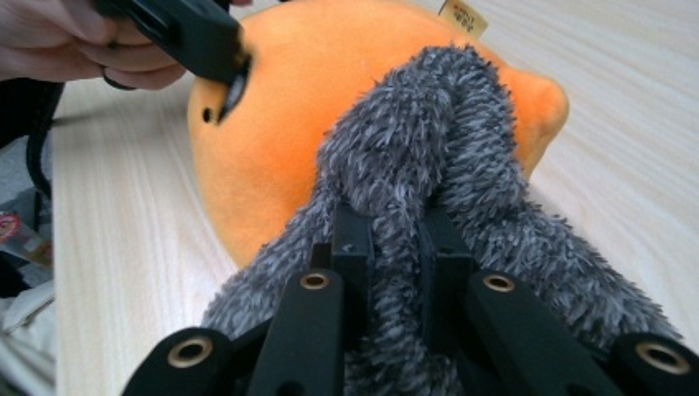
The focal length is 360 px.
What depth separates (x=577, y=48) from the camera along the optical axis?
25.5 cm

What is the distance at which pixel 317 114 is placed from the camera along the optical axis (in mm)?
124

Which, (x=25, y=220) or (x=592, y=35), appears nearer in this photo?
(x=592, y=35)

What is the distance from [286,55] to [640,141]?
19.6cm

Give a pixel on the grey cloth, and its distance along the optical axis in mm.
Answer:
(427, 141), 87 mm

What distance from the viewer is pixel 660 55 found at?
23.8 centimetres

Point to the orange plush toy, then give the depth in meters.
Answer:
(281, 124), 0.124 meters

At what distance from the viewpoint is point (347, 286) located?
0.073m

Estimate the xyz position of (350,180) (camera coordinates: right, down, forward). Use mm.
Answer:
(0, -4, 89)

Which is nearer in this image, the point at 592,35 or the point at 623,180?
the point at 623,180

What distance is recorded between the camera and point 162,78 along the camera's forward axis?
0.643 feet

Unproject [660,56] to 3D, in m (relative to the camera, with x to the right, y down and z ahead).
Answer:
(0.208, -0.094, 0.238)

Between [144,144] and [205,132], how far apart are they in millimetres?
150

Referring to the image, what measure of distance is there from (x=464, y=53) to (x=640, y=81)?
0.201m

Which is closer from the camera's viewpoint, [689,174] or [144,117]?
[689,174]

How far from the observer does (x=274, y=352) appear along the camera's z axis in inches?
2.01

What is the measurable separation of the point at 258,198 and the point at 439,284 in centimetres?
7.2

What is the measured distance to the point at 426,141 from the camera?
87mm

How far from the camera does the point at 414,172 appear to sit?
0.087 meters
